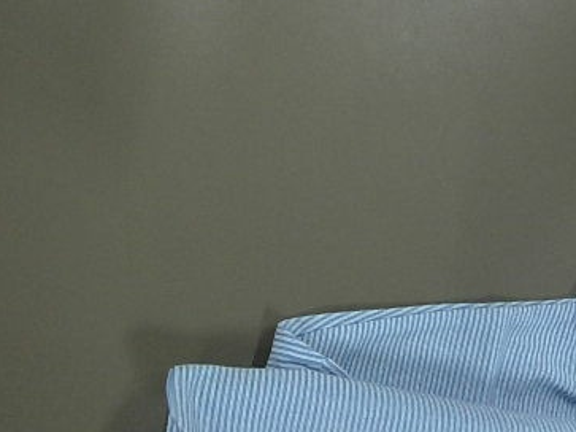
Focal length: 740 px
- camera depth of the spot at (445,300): 328 mm
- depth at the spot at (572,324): 343 mm
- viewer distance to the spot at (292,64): 316 mm
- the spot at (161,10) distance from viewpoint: 302 mm
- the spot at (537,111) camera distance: 349 mm
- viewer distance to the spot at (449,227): 331 mm
